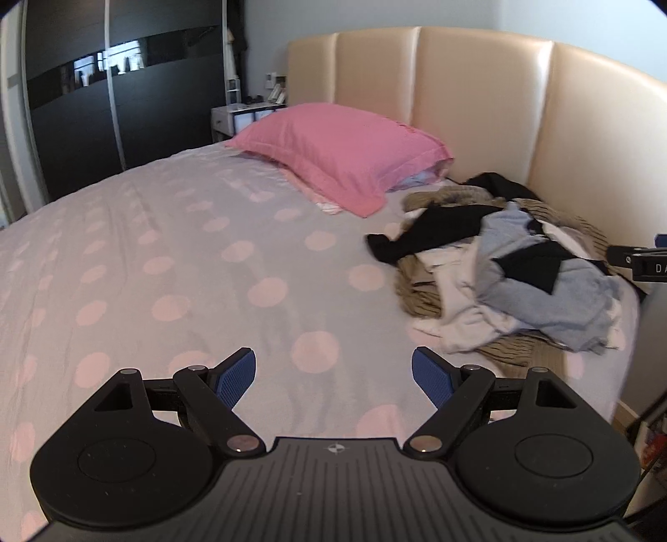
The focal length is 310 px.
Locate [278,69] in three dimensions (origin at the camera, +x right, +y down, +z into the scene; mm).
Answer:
(-330, -1202, 1474)

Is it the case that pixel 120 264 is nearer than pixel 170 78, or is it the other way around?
pixel 120 264

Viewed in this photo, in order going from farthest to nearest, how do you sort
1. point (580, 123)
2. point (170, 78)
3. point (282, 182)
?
point (170, 78) → point (282, 182) → point (580, 123)

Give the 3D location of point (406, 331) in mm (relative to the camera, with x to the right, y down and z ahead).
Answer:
(100, 74, 424)

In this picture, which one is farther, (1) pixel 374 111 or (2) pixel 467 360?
(1) pixel 374 111

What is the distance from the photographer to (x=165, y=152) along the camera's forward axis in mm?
1714

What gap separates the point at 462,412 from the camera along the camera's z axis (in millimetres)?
70

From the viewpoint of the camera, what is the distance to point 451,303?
0.42m

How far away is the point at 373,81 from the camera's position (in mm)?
902

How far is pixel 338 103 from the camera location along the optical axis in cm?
106.3

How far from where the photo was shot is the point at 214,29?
5.203 ft

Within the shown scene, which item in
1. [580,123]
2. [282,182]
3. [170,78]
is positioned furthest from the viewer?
[170,78]

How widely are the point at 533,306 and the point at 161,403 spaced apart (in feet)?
1.47

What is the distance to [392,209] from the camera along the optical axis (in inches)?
28.29

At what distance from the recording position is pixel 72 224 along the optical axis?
2.323 feet

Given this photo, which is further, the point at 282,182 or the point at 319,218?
the point at 282,182

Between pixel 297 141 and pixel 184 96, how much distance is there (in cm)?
144.0

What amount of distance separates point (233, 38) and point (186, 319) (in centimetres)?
218.4

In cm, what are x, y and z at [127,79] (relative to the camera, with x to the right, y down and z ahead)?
(-131.5, -126.5, 132.5)

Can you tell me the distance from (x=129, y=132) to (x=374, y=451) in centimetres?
218.5

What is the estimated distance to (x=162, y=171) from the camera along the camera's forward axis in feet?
3.30

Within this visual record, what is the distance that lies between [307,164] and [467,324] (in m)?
0.63

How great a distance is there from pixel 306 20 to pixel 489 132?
1101mm
